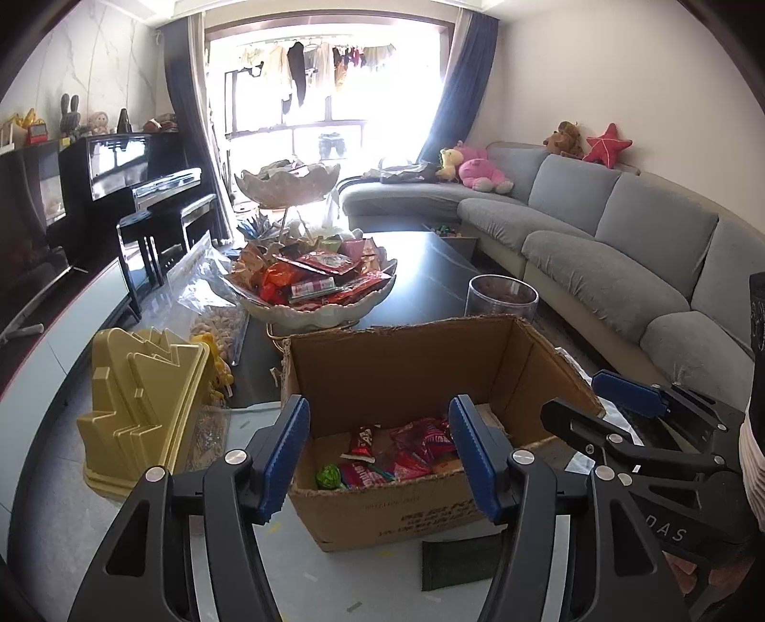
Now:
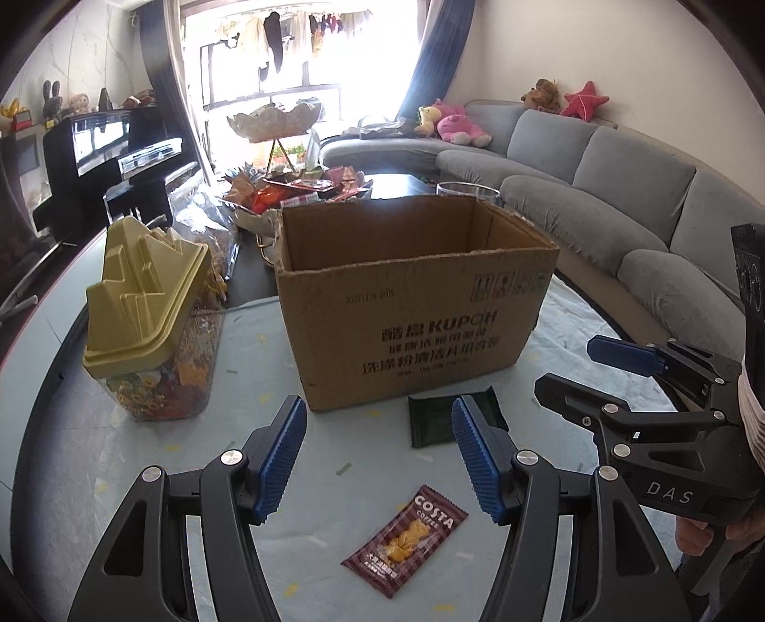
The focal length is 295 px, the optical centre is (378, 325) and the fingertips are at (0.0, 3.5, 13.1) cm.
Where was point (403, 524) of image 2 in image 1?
out of view
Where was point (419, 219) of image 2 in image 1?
[448, 345]
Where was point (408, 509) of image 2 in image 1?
out of view
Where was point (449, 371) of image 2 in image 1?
[467, 519]
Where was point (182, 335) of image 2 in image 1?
[186, 465]
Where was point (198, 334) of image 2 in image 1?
[202, 454]
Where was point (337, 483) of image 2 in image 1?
[347, 618]
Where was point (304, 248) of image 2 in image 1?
[315, 378]
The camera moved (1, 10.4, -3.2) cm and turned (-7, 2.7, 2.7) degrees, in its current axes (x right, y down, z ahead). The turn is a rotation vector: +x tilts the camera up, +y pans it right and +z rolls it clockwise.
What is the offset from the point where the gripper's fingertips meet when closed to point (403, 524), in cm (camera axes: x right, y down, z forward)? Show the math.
Same point in image 1: out of view, so can't triangulate
Depth ≈ 18.5 cm
Right of the camera ≈ 1.9 cm
Down from the camera ≈ 15.0 cm
Offset = (right, down, depth) - fingertips = (1.9, 15.0, 18.5) - (0.0, 3.5, 13.1) = (1.9, 11.5, 5.4) cm
Between the fingers? no
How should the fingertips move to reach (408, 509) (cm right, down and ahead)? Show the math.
Same point in image 1: out of view, so can't triangulate
Depth ≈ 19.5 cm
Right of the camera ≈ 2.3 cm
Down from the camera ≈ 14.2 cm
Offset = (right, down, depth) - fingertips = (2.3, 14.2, 19.5) - (0.0, 3.5, 13.1) = (2.3, 10.7, 6.4) cm
Between the fingers? no
